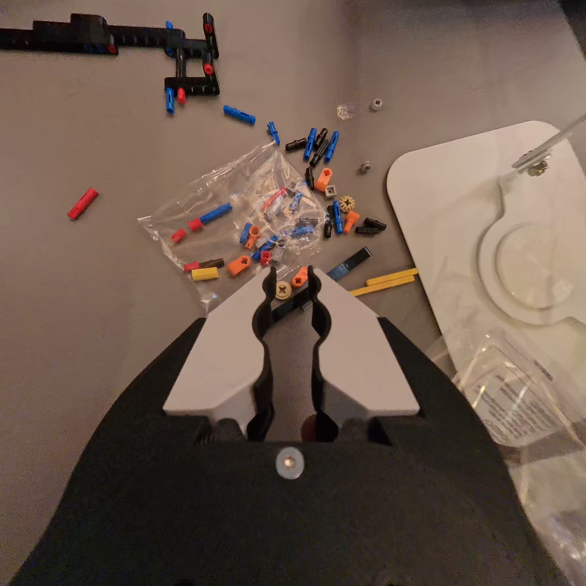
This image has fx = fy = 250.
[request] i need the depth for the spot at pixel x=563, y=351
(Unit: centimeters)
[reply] 18.1 cm.
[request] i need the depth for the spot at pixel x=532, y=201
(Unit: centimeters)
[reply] 19.2 cm.
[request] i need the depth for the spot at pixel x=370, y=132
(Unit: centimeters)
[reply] 19.6 cm.
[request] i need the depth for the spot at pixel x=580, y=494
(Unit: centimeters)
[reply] 14.8 cm.
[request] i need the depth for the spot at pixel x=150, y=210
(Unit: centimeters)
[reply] 17.1 cm.
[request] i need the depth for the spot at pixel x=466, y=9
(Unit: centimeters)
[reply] 21.9 cm.
